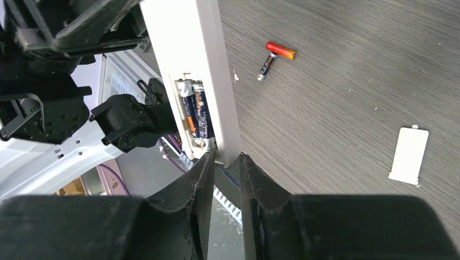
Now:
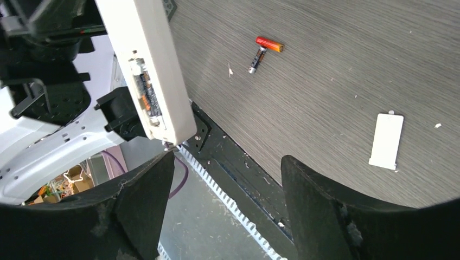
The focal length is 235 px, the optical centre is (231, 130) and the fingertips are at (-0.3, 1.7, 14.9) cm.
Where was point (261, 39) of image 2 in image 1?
[271, 45]
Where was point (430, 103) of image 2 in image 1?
[458, 118]
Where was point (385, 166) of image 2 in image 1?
[406, 180]
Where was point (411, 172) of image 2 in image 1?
[435, 187]
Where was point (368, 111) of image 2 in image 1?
[389, 125]
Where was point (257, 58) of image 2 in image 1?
[267, 64]
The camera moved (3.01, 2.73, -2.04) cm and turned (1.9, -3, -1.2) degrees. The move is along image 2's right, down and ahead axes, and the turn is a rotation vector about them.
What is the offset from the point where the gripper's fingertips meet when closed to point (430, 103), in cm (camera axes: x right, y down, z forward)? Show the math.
Same point in image 1: (458, 118)
Lens distortion: small
With the camera's turn undone = (458, 118) rotated by (-1.9, 3, 1.2) degrees = (483, 131)
Disparity in x = 483 - 430 = 53 px
Pixels from centre = 483 - 231 = 252 px
Depth = (focal length × move right - pixels from centre × move ahead) / disparity = (235 × 3.01 - 252 × (-2.04)) / 53 = (707.35 - (-514.08)) / 53 = 1221.43 / 53 = 23.0 cm
Right of the camera ≈ 19.8 cm
Down from the camera ≈ -2.7 cm
Offset = (right, down, depth) - fingertips = (19.8, -2.7, 23.0) - (-0.3, 1.7, 14.9) = (20.1, -4.4, 8.1) cm
Would closing now pinch that exact spot? no
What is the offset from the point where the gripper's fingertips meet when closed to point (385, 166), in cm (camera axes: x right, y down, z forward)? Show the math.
Same point in image 1: (406, 180)
Lens distortion: small
With the camera's turn undone = (406, 180) rotated by (-1.9, 3, 1.2) degrees = (426, 194)
Disparity in x = 426 - 385 = 41 px
Pixels from centre = 426 - 231 = 195 px
Depth = (focal length × move right - pixels from centre × move ahead) / disparity = (235 × 3.01 - 195 × (-2.04)) / 41 = (707.35 - (-397.8)) / 41 = 1105.15 / 41 = 27.0 cm
Right of the camera = (x - centre x) × depth / focal length = (385 - 231) × 27.0 / 235 = 17.7 cm
Down from the camera = (y - centre y) × depth / focal length = (166 - 130) × 27.0 / 235 = 4.1 cm
Offset = (right, down, depth) - fingertips = (17.7, 4.1, 27.0) - (-0.3, 1.7, 14.9) = (18.0, 2.4, 12.1) cm
Would closing now pinch that exact spot? no
